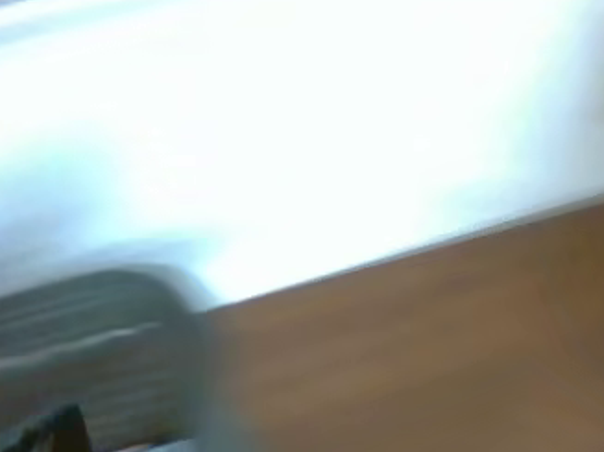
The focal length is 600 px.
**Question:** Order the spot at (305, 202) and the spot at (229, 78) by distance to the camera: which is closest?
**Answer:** the spot at (229, 78)

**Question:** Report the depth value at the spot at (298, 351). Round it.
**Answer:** 64 cm

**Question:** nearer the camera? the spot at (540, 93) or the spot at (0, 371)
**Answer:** the spot at (0, 371)

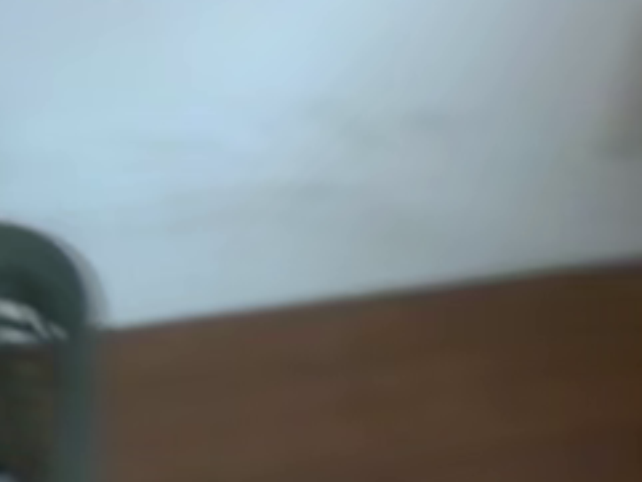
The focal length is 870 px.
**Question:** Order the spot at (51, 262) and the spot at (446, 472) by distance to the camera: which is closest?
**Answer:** the spot at (51, 262)

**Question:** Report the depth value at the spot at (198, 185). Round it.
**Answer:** 62 cm

